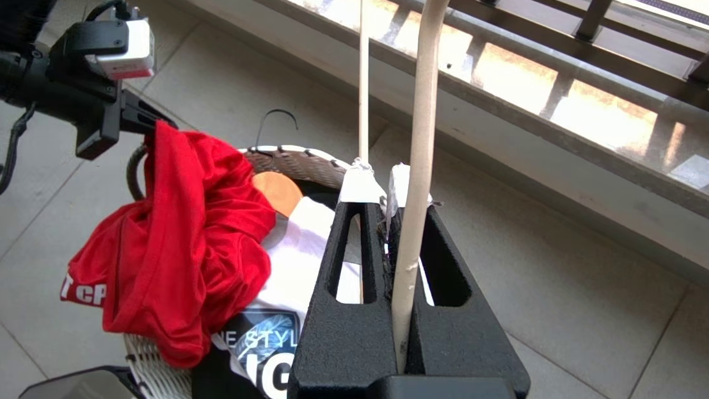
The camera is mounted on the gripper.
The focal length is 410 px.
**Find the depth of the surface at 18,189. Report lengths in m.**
1.022 m

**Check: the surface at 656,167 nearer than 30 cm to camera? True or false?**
false

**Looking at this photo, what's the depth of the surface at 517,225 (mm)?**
773 mm

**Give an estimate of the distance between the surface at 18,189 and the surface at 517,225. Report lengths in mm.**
1174 mm

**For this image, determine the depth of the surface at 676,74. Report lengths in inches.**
18.0 in

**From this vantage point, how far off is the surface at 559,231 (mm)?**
752 mm

